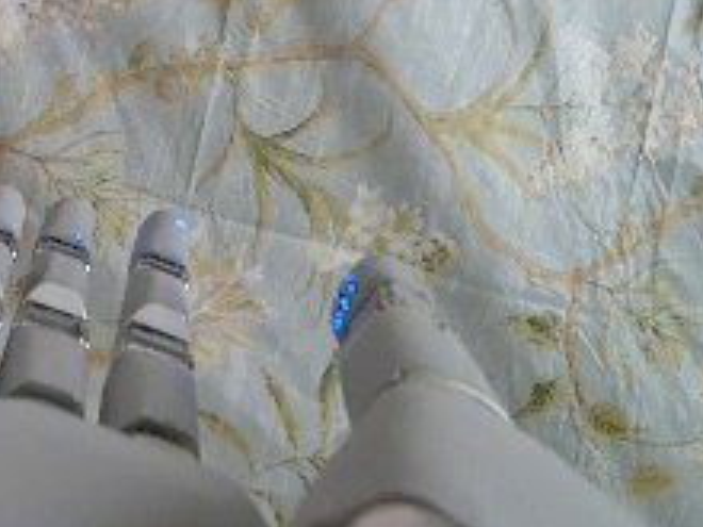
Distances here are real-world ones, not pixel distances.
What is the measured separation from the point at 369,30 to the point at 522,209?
169 mm

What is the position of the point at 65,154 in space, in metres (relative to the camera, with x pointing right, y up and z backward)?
(-0.202, 0.072, -0.476)

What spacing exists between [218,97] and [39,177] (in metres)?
0.14

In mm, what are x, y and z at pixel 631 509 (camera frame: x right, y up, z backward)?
(196, -173, -655)

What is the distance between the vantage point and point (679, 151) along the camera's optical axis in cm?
64.9

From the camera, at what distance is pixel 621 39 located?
2.054ft

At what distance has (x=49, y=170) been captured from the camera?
1.546 ft

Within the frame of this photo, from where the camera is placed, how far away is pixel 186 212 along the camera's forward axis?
51.3 centimetres

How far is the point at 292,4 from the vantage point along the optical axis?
1.719 feet

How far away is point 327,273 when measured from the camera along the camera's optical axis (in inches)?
21.90

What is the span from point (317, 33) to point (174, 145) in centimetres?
12.8

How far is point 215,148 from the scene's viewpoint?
51.7 cm

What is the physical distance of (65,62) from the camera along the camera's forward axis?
47.5cm

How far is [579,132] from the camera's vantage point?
0.62 meters

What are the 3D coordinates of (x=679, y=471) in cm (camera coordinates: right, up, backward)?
(23.0, -14.5, -66.4)

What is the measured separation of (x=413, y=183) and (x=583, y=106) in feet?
0.46
